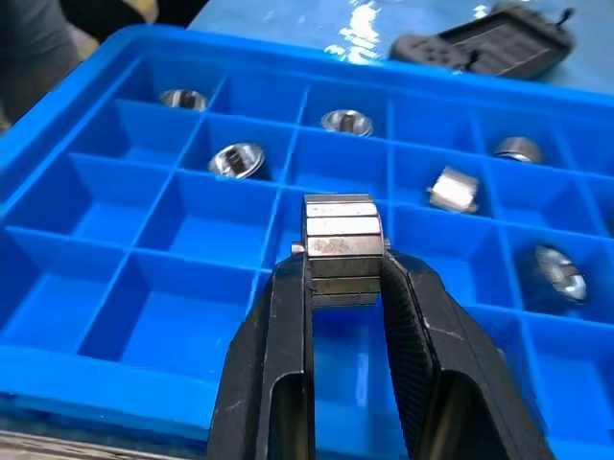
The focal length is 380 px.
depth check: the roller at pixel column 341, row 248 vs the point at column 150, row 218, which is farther the point at column 150, row 218
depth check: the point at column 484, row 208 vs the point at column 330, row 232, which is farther the point at column 484, row 208
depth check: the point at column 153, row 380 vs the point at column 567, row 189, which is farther the point at column 567, row 189
